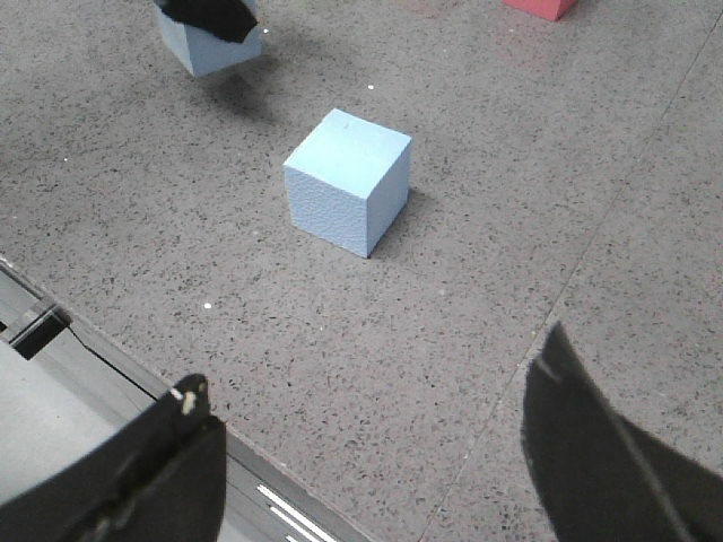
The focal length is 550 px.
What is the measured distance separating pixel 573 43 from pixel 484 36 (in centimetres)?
8.1

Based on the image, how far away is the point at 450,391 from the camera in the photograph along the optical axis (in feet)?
1.032

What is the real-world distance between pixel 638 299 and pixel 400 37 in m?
0.320

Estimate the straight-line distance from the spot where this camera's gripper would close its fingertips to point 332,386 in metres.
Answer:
0.205

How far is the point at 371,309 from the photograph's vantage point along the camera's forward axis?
347 millimetres

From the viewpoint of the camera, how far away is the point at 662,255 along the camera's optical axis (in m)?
0.371

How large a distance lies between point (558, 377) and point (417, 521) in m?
0.201

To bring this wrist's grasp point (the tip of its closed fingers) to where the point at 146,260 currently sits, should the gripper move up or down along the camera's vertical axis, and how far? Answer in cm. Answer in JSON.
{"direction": "up", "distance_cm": 3.0}

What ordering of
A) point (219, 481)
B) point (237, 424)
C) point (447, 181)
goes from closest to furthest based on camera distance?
1. point (219, 481)
2. point (237, 424)
3. point (447, 181)

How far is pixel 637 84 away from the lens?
480 millimetres

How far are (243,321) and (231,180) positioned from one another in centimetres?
12.3

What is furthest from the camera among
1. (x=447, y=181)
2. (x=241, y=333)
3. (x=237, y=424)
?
(x=447, y=181)

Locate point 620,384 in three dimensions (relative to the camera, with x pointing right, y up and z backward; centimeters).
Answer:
(14.9, -7.2, -31.7)

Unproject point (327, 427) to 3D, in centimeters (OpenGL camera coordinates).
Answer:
(-1.7, -9.2, -30.3)

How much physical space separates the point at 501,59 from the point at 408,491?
1.259 ft

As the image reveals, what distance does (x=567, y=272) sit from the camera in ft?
1.190

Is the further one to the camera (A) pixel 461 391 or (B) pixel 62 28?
(B) pixel 62 28

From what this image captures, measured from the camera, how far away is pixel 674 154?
1.406 ft

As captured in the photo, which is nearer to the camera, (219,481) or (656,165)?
(219,481)

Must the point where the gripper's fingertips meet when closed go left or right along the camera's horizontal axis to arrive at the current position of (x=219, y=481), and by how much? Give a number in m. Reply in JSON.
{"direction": "left", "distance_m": 0.031}

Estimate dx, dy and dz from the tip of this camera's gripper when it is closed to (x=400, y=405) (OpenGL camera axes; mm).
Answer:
(21, -50, -193)

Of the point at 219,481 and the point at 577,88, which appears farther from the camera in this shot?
the point at 577,88

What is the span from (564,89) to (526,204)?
0.142 meters

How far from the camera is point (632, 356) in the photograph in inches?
12.89

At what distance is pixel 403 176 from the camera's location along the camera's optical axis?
0.366 metres

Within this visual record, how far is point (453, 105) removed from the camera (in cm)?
46.4

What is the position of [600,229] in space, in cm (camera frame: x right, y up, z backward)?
(16.6, 1.9, -38.4)
